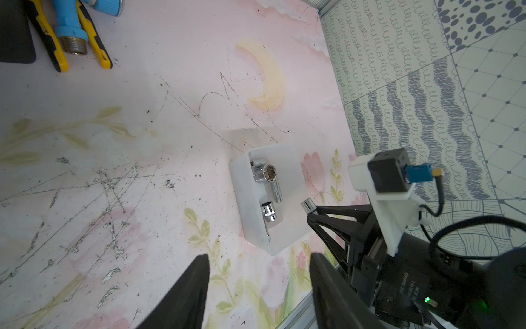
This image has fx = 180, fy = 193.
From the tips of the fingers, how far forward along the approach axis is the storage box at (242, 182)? 0.179m
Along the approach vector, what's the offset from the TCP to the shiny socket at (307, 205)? 0.157m
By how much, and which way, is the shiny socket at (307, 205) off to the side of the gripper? right 0.073m
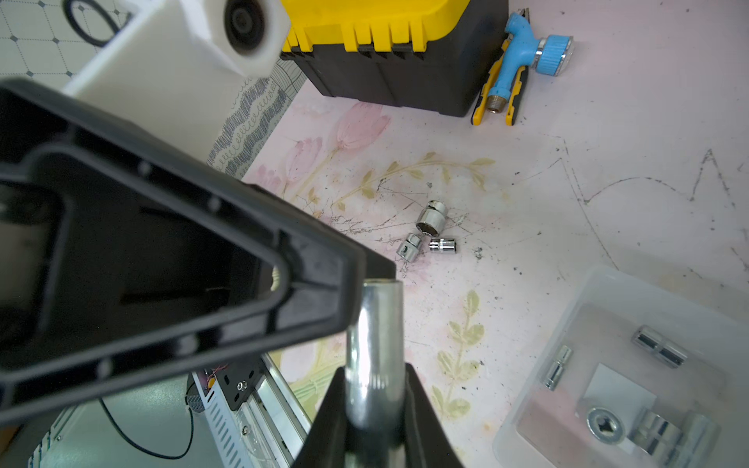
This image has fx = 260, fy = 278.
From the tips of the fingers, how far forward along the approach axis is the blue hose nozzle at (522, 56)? 0.312m
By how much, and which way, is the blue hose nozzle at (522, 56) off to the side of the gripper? right 0.182m
